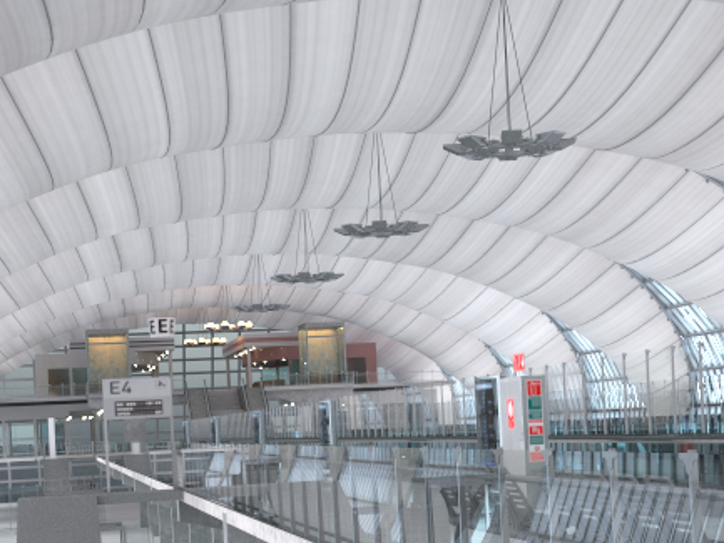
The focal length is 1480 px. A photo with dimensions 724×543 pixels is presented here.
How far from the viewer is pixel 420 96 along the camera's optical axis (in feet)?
166

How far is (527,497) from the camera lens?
862cm

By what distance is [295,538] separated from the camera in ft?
57.1

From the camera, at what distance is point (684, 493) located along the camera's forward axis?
642 centimetres

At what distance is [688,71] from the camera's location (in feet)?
164

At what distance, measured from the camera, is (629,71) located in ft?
164

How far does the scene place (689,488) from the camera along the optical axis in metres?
6.37

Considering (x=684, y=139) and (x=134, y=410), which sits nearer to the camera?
(x=134, y=410)

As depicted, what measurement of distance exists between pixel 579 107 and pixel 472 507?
143ft

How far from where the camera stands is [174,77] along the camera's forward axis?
4657cm

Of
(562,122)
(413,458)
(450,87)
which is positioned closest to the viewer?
(413,458)

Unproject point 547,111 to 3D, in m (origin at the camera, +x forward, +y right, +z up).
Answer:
(52.46, 6.52, 5.59)

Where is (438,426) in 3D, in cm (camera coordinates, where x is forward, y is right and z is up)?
(3532, 184, -372)

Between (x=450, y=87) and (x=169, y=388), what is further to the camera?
(x=450, y=87)

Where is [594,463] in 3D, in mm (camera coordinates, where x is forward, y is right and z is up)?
(7522, 1194, -986)

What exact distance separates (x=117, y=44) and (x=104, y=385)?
13.9 m

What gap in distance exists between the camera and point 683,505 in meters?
6.44

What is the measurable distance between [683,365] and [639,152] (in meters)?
36.3

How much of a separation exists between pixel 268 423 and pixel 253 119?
17.9 m

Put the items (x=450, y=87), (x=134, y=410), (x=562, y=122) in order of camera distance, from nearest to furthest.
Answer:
1. (x=134, y=410)
2. (x=450, y=87)
3. (x=562, y=122)

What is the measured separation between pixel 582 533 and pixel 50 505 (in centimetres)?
2575

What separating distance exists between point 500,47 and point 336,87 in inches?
216
